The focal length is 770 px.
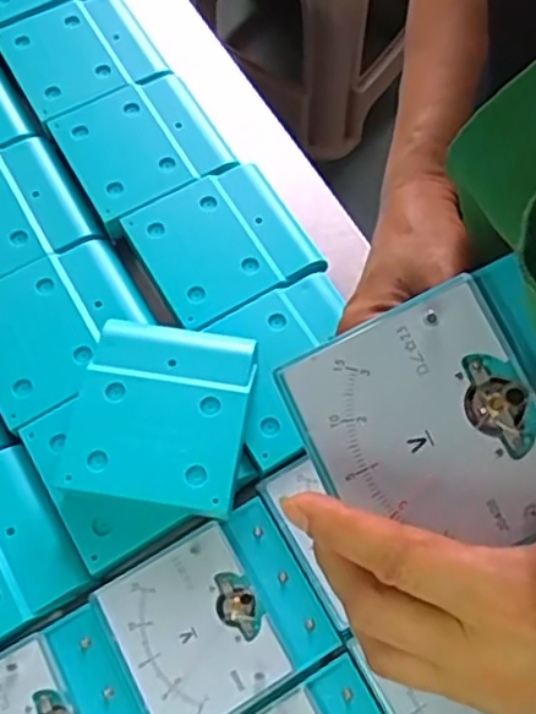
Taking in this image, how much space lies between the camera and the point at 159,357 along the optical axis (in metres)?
0.478

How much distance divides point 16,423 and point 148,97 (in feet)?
0.869

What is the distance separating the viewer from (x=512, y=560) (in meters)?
0.238

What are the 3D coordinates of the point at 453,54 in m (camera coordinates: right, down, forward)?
(0.091, -0.149, 0.365)

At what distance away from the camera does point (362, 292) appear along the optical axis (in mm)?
338

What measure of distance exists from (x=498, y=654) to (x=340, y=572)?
5.4 centimetres

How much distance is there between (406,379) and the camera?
0.288 metres

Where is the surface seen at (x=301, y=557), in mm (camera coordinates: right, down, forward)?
(21, 121, 471)

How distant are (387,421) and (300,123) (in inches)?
49.04

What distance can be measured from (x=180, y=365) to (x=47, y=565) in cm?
13.8

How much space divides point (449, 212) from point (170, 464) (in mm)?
215

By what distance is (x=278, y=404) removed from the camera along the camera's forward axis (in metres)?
0.488

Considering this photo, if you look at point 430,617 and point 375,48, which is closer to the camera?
point 430,617

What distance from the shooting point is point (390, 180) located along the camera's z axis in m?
0.367

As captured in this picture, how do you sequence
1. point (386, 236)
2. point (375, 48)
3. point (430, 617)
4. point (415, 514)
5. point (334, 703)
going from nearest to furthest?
point (430, 617)
point (415, 514)
point (386, 236)
point (334, 703)
point (375, 48)

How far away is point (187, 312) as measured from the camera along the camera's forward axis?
51.2 centimetres

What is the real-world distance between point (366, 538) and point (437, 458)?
0.049 metres

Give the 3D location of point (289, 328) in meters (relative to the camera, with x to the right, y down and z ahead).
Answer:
(0.014, -0.019, 0.505)

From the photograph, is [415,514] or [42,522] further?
[42,522]

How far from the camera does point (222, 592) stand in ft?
1.500

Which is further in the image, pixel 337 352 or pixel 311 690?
pixel 311 690

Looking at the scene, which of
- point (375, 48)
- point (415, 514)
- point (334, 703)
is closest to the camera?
point (415, 514)

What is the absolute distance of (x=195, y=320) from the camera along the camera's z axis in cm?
50.9
